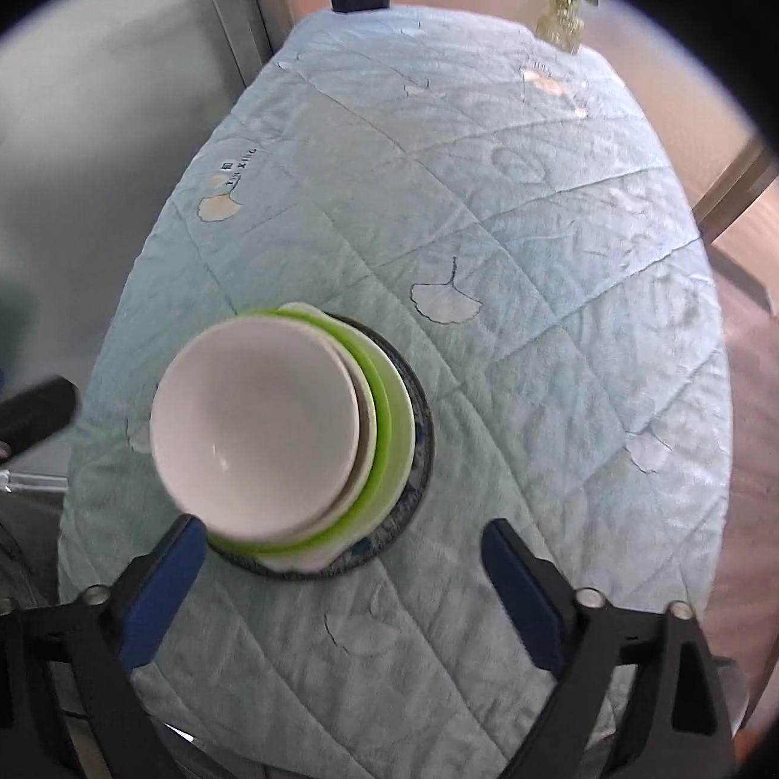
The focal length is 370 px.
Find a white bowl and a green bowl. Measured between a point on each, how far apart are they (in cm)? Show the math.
White bowl: at (253, 425), depth ≈ 14.6 cm
Green bowl: at (383, 412), depth ≈ 14.8 cm
Offset in the image plane ≈ 5.3 cm
Depth offset = 14.8 − 14.6 = 0.2 cm
Straight-line distance = √(offset in the image plane² + depth offset²) = √(5.3² + 0.2²) = 5.3 cm
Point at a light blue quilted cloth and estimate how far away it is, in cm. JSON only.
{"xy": [450, 182], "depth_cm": 25.6}
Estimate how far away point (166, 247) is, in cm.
27.0
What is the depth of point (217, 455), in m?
0.146
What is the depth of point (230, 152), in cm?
28.8
